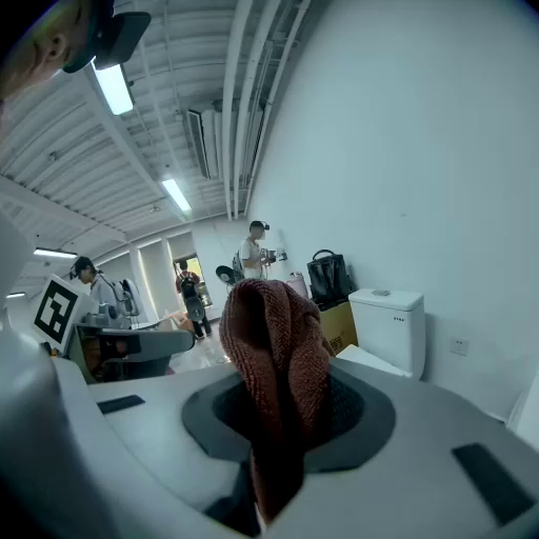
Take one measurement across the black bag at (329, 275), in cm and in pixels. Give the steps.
True size ≈ 23.1 cm
Endpoints: (311, 280), (346, 272)
Size in the image = √((346 − 311)² + (280 − 272)²) = 36 px
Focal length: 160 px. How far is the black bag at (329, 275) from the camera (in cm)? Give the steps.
Distance = focal length × true size / size in the image = 160 × 23.1 / 36 = 102.7 cm
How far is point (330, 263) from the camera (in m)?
0.99
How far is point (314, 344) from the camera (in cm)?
8.1
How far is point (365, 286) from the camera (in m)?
0.99
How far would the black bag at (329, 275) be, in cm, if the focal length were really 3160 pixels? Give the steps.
Distance = focal length × true size / size in the image = 3160 × 23.1 / 36 = 2027.7 cm
